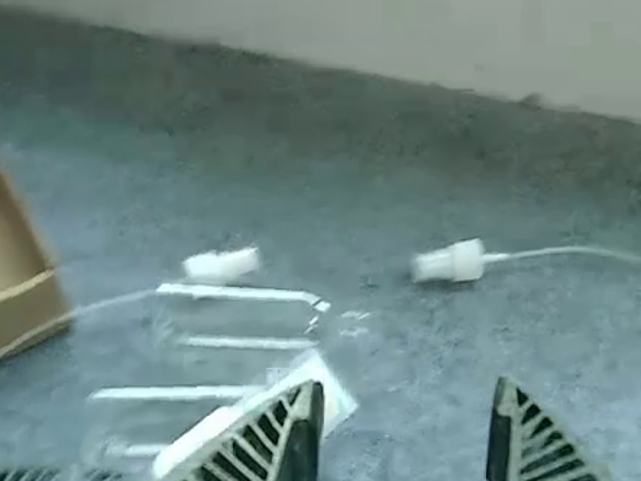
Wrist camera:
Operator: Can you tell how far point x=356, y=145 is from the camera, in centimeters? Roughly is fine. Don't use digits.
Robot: forty-six centimetres
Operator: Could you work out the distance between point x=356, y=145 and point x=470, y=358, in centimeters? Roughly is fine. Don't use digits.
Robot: eighteen centimetres
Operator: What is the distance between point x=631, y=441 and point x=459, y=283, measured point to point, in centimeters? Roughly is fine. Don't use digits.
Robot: twelve centimetres
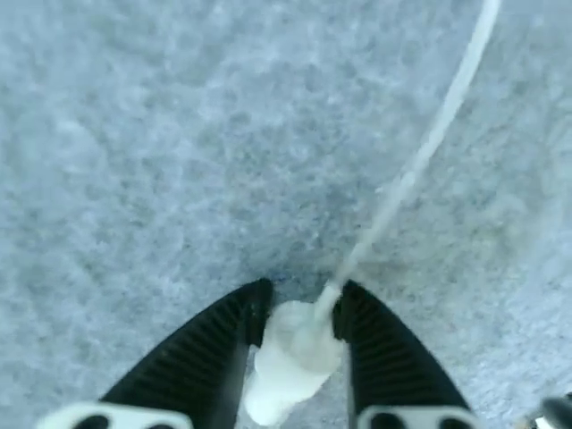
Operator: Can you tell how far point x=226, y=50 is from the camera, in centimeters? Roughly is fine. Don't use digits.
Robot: eight centimetres
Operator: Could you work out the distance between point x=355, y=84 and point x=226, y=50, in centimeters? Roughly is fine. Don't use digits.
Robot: three centimetres
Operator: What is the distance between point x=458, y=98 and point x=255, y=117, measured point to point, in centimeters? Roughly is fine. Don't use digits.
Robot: four centimetres
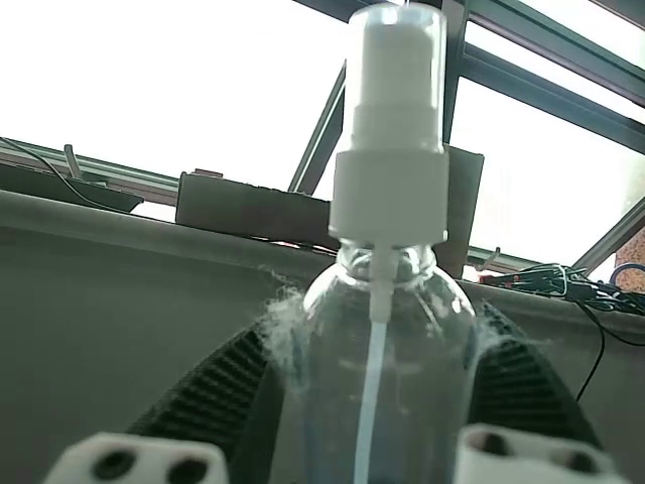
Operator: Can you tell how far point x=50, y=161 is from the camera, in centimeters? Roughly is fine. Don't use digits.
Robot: seventy-four centimetres
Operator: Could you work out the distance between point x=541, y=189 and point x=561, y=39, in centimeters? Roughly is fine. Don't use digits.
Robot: thirty-two centimetres
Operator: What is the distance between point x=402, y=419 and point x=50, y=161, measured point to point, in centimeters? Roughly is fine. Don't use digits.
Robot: eighty centimetres
